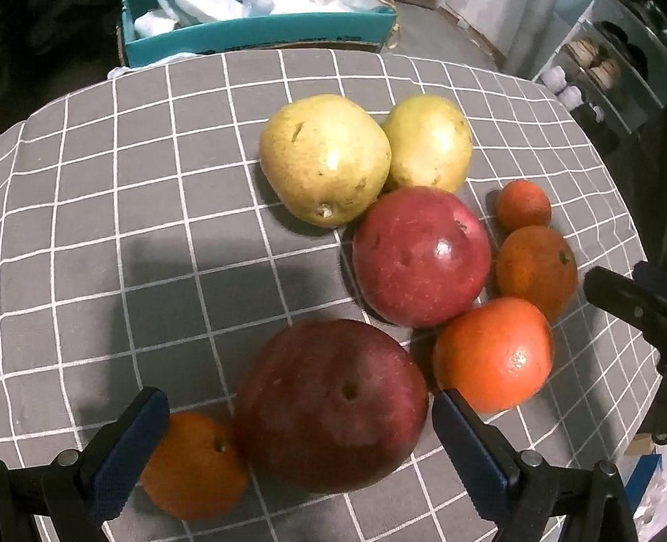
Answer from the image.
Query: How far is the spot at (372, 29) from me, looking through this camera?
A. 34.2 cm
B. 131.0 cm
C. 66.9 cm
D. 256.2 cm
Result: A. 34.2 cm
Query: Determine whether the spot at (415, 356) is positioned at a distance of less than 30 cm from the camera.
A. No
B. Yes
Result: B. Yes
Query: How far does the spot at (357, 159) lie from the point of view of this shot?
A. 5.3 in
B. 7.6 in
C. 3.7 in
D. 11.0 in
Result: A. 5.3 in
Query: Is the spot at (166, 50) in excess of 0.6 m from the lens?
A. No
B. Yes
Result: A. No
